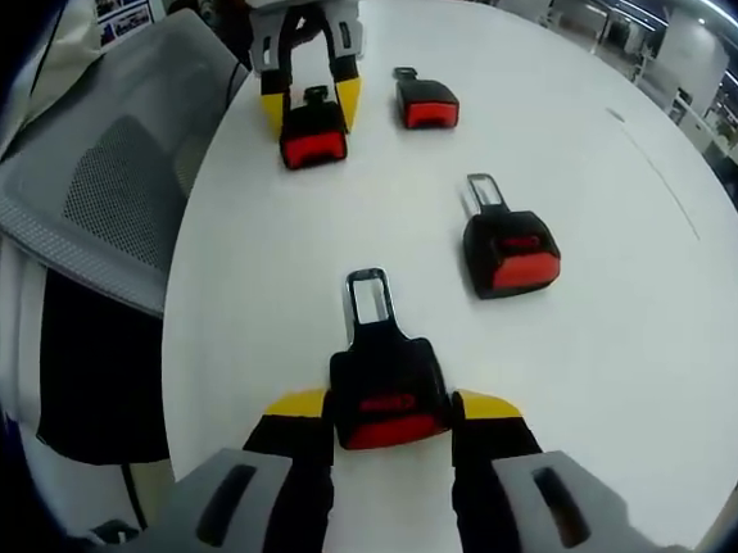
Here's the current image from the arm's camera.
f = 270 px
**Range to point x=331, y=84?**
29.2 cm

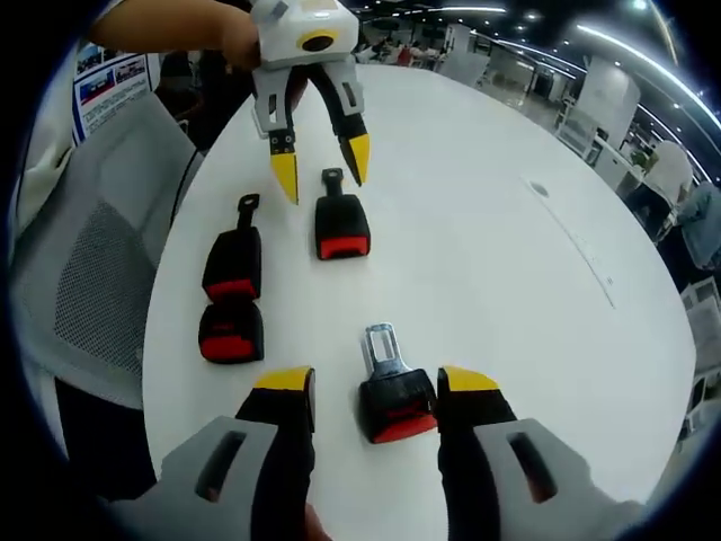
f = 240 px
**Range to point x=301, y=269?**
22.6 cm

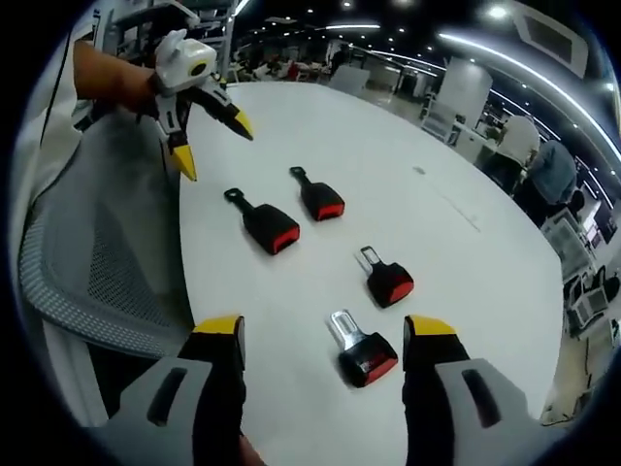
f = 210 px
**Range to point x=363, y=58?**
405.3 cm

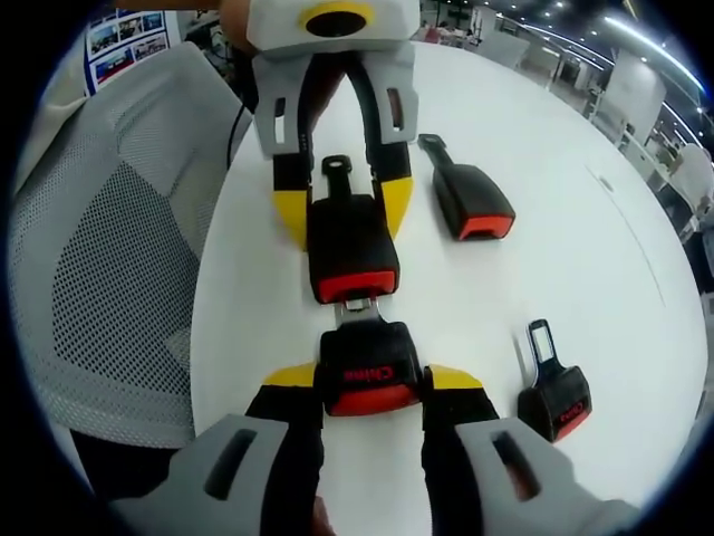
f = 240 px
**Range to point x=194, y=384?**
11.8 cm

